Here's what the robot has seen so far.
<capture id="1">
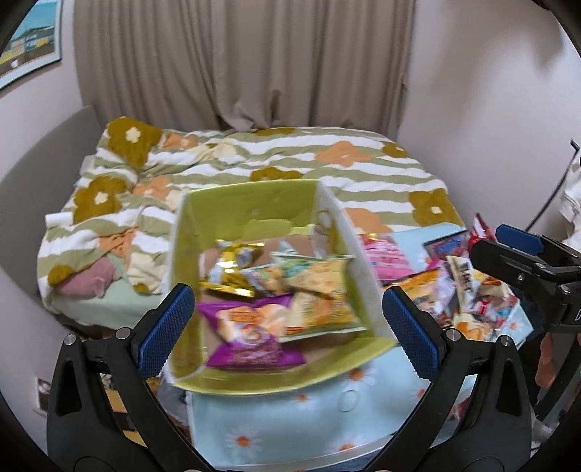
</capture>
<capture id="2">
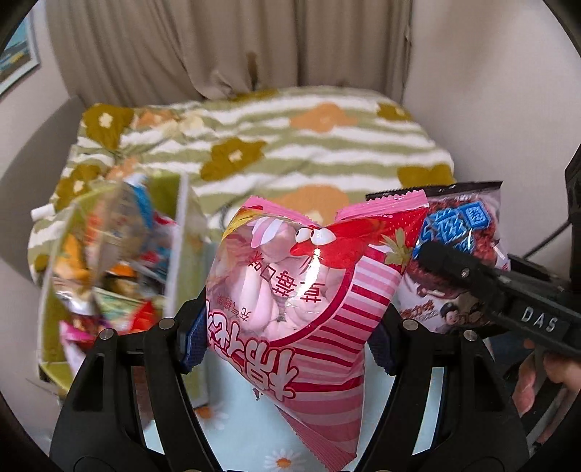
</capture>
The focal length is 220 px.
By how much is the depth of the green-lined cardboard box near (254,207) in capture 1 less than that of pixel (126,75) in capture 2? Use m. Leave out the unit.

0.417

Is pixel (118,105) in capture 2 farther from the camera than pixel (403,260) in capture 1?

Yes

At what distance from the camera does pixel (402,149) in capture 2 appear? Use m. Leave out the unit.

0.765

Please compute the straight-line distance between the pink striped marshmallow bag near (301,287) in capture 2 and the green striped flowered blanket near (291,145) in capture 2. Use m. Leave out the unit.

0.742

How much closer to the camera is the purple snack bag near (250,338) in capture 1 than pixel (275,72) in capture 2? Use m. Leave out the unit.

0.780

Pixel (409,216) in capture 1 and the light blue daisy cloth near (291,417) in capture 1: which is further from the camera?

pixel (409,216) in capture 1

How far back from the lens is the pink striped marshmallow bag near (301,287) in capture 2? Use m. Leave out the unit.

0.077

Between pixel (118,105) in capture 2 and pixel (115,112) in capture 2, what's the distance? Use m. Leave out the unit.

0.373

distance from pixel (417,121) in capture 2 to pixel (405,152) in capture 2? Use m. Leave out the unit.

0.424

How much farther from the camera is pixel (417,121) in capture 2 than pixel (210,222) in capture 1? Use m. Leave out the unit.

0.597

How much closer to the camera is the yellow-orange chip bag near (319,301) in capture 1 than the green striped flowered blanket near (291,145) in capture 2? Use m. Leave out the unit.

0.524

